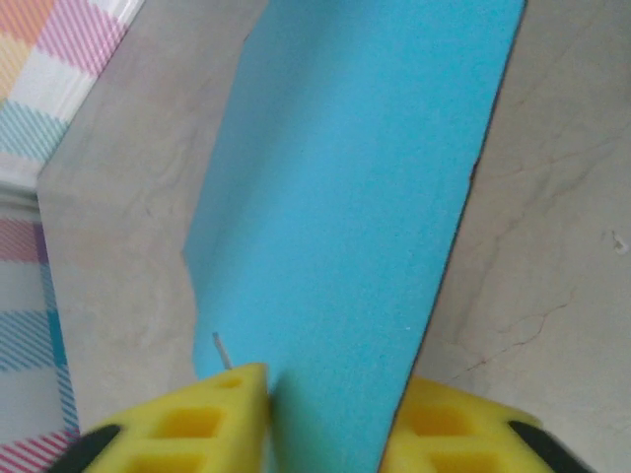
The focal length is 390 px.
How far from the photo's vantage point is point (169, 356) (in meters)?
0.367

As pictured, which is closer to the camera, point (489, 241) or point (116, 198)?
point (489, 241)

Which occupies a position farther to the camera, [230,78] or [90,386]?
[90,386]

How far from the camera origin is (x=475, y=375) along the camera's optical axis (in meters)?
0.213

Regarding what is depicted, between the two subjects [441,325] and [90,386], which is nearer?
[441,325]

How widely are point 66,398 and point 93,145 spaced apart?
339 millimetres

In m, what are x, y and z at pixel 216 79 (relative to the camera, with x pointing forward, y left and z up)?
(0.385, 0.093, 0.158)

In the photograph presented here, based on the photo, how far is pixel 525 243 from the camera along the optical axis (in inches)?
8.21

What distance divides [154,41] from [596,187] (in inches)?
18.92

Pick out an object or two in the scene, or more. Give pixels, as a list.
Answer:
- blue sheet (345, 197)

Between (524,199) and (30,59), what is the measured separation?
0.593 m

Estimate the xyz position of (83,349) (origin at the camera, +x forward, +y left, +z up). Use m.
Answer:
(0.460, 0.272, -0.134)

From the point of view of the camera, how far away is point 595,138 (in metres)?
0.197

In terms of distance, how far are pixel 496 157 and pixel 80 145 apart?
0.545 metres

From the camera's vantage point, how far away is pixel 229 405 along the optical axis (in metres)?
0.069

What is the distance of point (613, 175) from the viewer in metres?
0.190

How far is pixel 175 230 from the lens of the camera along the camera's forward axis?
38.8 centimetres

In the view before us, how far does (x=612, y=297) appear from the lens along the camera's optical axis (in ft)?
0.603
